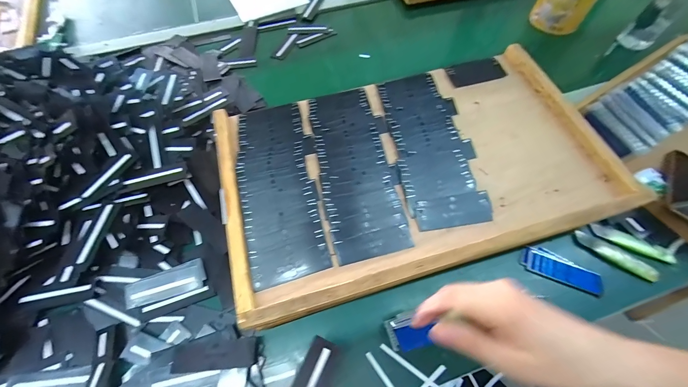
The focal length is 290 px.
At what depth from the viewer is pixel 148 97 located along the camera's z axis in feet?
1.557

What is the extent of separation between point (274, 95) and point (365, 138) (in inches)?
9.62

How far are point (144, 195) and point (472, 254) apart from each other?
0.444 meters

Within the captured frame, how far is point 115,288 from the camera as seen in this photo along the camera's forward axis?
38.6 cm

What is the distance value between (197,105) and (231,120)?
4.19 inches

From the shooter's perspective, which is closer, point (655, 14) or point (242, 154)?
point (242, 154)

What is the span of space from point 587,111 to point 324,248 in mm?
508

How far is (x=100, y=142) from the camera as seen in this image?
425mm

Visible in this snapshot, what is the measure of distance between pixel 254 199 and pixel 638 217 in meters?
0.539

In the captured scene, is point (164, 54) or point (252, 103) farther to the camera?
point (164, 54)

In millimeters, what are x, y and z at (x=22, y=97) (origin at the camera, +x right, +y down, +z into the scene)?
(-464, -138, 422)

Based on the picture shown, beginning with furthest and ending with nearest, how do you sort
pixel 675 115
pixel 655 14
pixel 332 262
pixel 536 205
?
pixel 655 14, pixel 675 115, pixel 536 205, pixel 332 262

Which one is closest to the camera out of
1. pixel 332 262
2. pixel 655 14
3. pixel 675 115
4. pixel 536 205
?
pixel 332 262

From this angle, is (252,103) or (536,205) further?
(252,103)

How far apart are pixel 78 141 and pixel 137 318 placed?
0.849 ft

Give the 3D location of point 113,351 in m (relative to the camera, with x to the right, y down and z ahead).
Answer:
(-0.274, 0.187, 0.346)

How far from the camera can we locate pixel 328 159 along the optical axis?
15.53 inches

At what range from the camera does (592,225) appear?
42.4cm

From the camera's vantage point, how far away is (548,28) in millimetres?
622

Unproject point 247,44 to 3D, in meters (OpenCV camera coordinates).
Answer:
(-0.207, -0.322, 0.629)

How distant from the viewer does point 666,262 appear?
40.2cm

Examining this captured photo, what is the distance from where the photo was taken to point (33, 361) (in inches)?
13.46

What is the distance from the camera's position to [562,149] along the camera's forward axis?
0.410m
